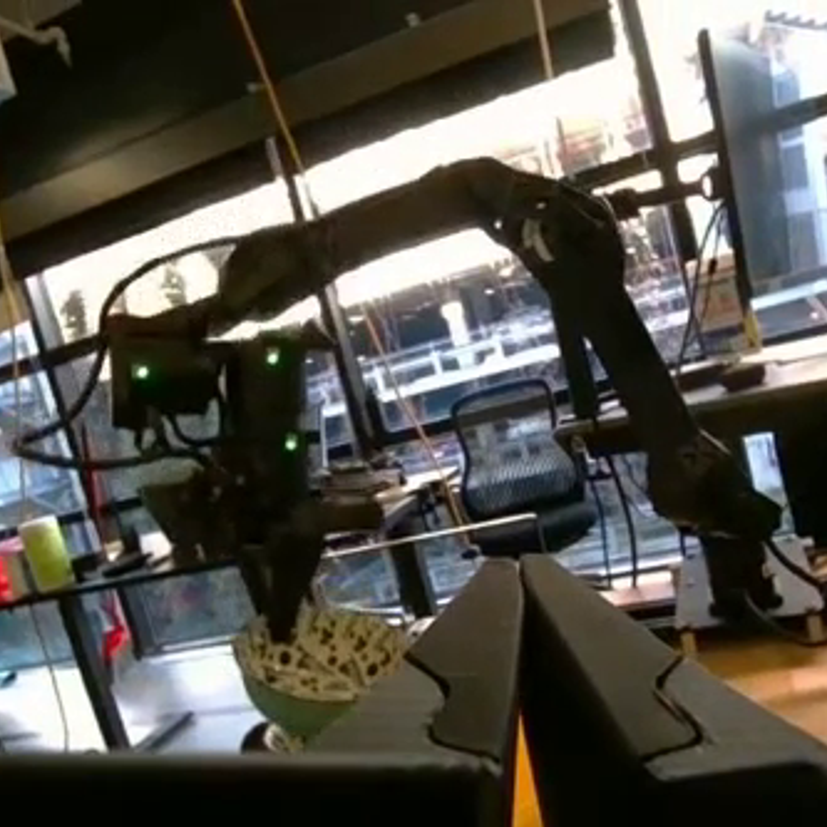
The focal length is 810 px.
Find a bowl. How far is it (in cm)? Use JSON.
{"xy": [309, 674], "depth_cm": 54.8}
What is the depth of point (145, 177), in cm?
320.1
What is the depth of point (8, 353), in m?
3.631
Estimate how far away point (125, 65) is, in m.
3.137
